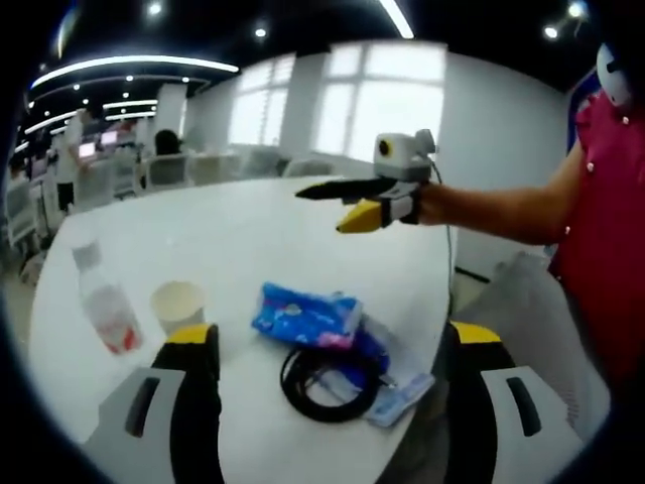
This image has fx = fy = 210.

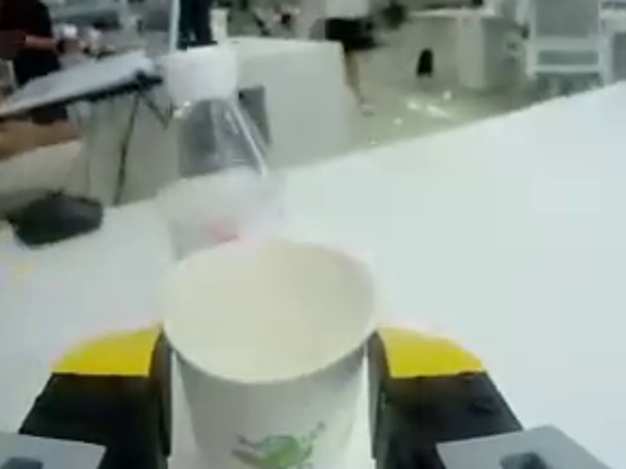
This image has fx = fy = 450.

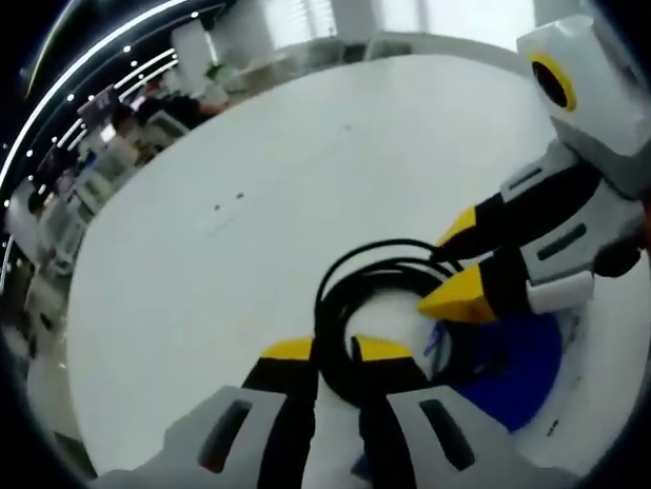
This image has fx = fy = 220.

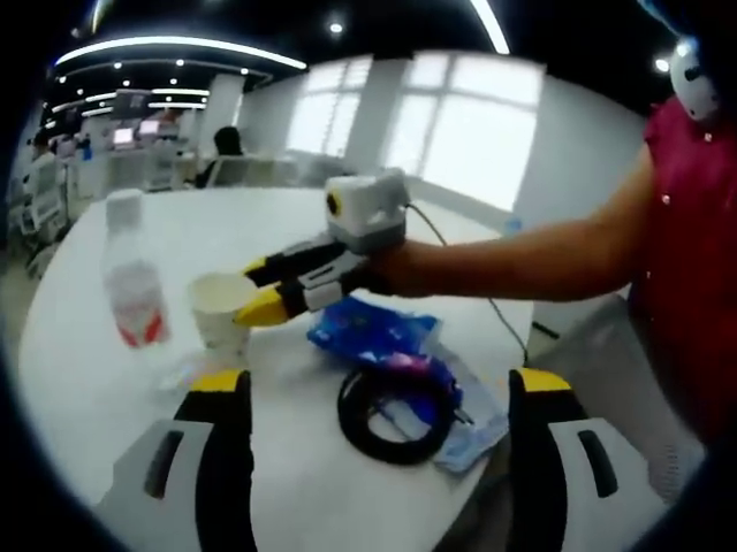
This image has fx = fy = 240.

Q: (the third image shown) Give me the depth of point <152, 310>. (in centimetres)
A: That's 18 cm.
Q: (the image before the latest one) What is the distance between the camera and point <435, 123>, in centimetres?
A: It's about 29 cm away.
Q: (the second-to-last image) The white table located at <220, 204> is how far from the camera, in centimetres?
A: Depth: 26 cm.
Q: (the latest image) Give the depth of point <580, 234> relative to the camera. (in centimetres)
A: 22 cm or so.
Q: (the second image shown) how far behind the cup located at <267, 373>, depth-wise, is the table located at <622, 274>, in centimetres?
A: 17 cm.
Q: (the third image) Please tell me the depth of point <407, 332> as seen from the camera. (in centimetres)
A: Approximately 13 cm.
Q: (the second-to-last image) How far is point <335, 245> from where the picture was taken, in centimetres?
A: Around 19 cm.
